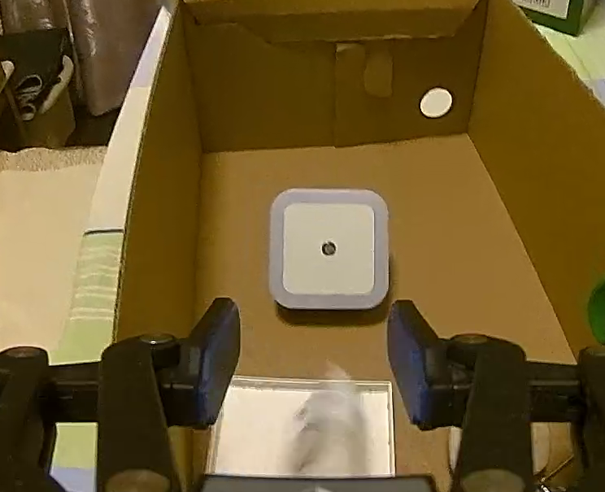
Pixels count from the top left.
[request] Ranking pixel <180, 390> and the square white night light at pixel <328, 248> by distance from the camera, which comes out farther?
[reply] The square white night light at pixel <328, 248>.
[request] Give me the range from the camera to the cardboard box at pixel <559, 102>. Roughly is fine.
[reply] Approximately 301 millimetres.
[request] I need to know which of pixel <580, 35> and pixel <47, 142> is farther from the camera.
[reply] Pixel <47, 142>.
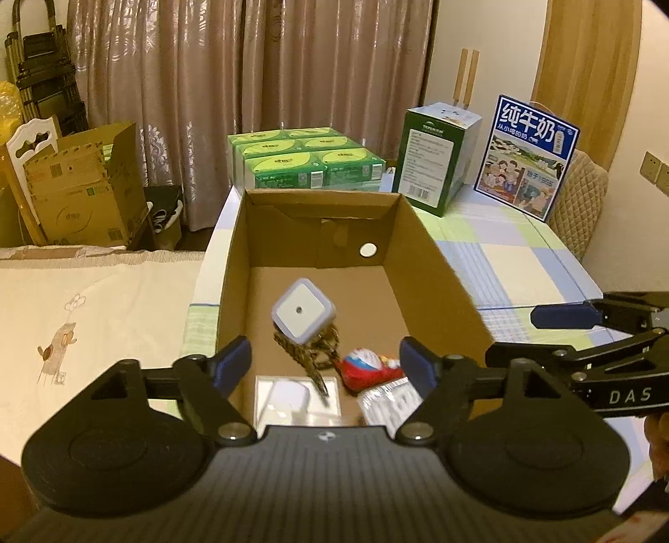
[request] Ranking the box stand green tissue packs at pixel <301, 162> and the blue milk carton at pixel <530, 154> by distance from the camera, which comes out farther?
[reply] The blue milk carton.
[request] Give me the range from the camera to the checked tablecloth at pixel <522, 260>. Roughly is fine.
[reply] Approximately 550 millimetres.
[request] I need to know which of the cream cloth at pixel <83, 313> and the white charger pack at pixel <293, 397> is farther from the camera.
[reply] The cream cloth.
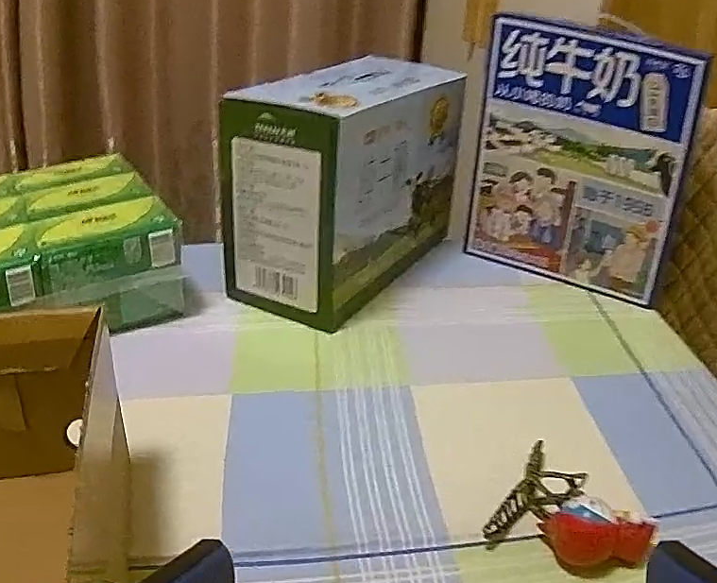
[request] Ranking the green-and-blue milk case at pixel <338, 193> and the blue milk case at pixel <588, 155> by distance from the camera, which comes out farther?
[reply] The blue milk case.
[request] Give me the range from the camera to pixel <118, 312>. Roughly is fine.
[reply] Approximately 617 millimetres.
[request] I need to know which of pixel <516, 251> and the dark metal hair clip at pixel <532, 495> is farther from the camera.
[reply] Pixel <516, 251>.
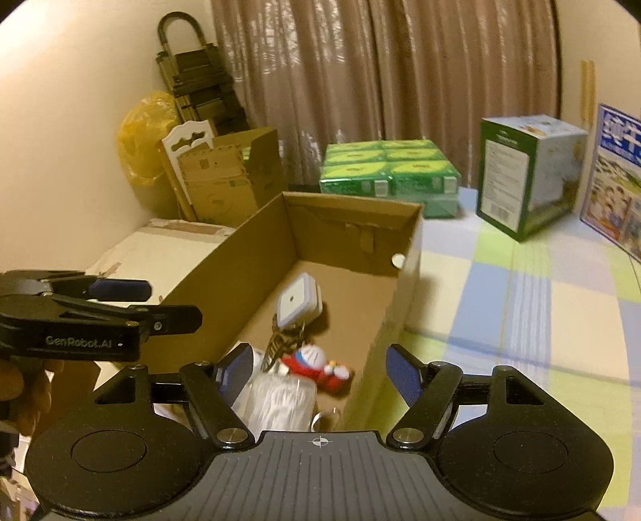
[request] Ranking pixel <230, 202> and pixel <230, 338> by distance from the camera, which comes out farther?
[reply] Pixel <230, 202>.
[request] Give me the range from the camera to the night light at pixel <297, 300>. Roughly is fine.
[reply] Approximately 371 millimetres.
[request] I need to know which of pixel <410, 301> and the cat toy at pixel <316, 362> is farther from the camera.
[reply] Pixel <410, 301>.
